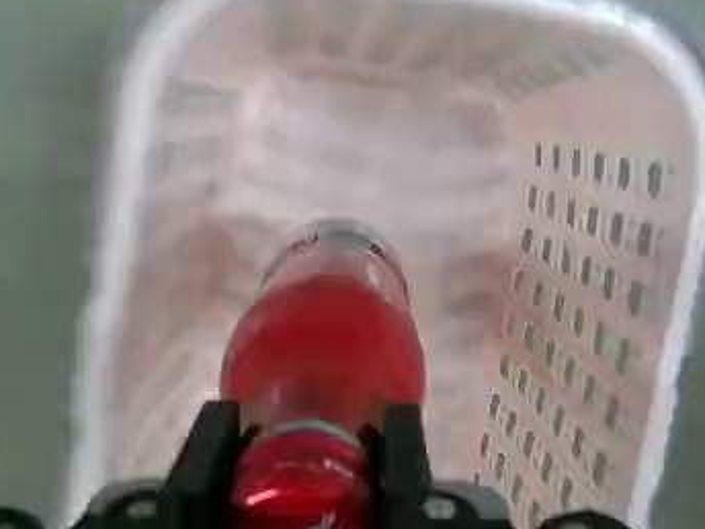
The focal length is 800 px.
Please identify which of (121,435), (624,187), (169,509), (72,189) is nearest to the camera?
(169,509)

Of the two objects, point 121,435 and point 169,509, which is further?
point 121,435

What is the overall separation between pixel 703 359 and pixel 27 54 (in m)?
0.420

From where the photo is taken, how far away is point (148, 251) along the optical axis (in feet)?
1.025

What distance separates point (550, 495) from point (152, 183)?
0.232 m

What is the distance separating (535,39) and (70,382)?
312mm

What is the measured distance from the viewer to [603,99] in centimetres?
34.3

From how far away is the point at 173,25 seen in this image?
0.941ft

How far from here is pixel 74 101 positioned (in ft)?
1.387

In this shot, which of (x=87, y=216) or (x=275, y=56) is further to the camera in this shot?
(x=87, y=216)

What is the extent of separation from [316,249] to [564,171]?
19.5 centimetres

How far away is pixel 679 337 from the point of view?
31.0 centimetres

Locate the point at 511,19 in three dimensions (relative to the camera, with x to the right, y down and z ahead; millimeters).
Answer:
(63, -97, 307)

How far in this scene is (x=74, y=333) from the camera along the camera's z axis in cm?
44.9

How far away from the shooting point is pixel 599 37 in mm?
303

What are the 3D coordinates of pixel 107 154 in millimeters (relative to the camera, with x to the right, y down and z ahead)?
(-133, -60, 430)

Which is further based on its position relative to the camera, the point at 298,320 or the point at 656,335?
the point at 656,335

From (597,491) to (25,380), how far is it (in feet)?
1.006

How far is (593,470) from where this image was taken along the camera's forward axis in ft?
1.155

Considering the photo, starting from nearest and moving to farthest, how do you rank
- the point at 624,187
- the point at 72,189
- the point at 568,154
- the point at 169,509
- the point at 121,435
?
1. the point at 169,509
2. the point at 121,435
3. the point at 624,187
4. the point at 568,154
5. the point at 72,189

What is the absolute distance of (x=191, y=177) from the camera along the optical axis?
0.367 metres

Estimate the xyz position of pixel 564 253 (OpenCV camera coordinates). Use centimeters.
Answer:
(10.3, -0.6, 38.8)

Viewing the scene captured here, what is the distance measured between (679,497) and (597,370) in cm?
18.5
